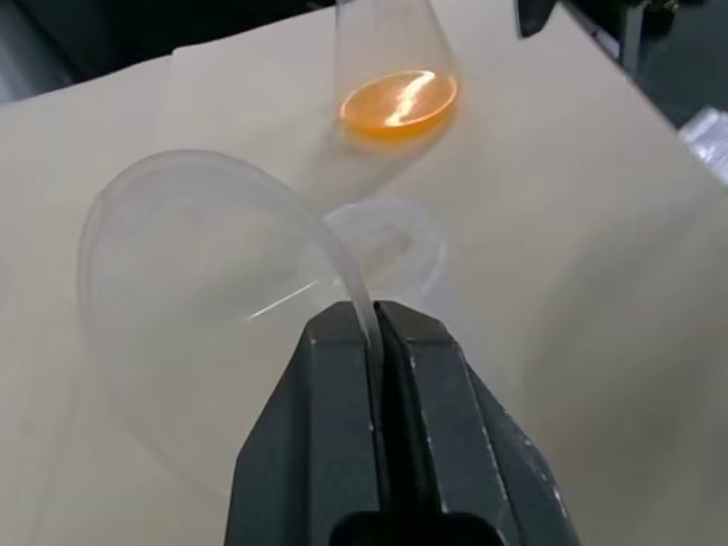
Query: From where this photo was taken, how far away is the point at <417, 460>?
1. 0.032 m 2. 0.064 m 3. 0.127 m 4. 0.251 m
Result: 2. 0.064 m
Query: I'm checking: the point at <300, 374> further than 0.05 m from the camera?
1. Yes 2. No
Result: 1. Yes
Query: How far off is the point at <500, 422> from the point at <300, 374>?
1. 0.022 m 2. 0.044 m 3. 0.088 m 4. 0.173 m
Result: 1. 0.022 m
Query: The point at <500, 422> closer than the point at <676, 0>?
1. No 2. Yes
Result: 2. Yes
Query: Distance of the point at <474, 439> from the lens?
1. 0.040 m 2. 0.065 m
Result: 2. 0.065 m
Query: Now find how far the point at <417, 460> is from the point at <676, 0>.
1. 0.135 m 2. 0.275 m
Result: 2. 0.275 m
Query: The point at <637, 94> vs the point at <411, 360>: is the first one nearer the camera?
1. No 2. Yes
Result: 1. No
